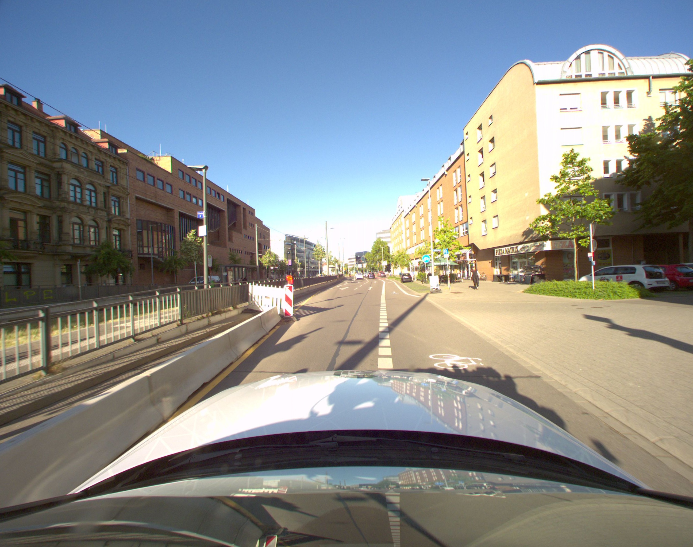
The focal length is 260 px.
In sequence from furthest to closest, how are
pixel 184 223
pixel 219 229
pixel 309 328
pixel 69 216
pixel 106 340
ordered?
pixel 219 229
pixel 184 223
pixel 69 216
pixel 309 328
pixel 106 340

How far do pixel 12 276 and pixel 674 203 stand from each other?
50070 millimetres

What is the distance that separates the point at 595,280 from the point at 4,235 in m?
41.7

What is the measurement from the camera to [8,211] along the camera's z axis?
70.3 feet

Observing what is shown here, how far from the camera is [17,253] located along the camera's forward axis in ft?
70.7

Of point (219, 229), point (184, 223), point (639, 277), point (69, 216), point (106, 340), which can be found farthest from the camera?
point (219, 229)

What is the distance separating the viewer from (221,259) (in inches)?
2212

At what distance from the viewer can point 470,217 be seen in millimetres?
33185

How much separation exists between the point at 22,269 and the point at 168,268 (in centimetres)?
1614

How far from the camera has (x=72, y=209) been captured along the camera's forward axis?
25474 mm

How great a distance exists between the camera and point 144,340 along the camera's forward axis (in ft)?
17.4

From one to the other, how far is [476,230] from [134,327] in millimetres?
33214

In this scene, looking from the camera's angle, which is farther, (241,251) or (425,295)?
(241,251)

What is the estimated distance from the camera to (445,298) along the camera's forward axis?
1503 cm

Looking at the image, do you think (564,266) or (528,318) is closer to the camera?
(528,318)

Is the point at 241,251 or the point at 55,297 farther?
the point at 241,251

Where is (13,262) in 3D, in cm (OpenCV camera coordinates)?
(-2825, -75, 2166)

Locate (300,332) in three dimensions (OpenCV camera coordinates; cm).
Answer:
(-137, 162, 702)

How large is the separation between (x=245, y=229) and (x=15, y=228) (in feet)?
154

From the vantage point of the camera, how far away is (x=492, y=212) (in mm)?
27994

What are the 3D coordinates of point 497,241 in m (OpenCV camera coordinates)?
(15.36, -3.21, 27.30)

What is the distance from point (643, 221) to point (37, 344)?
107 ft

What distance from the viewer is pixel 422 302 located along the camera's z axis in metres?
14.0
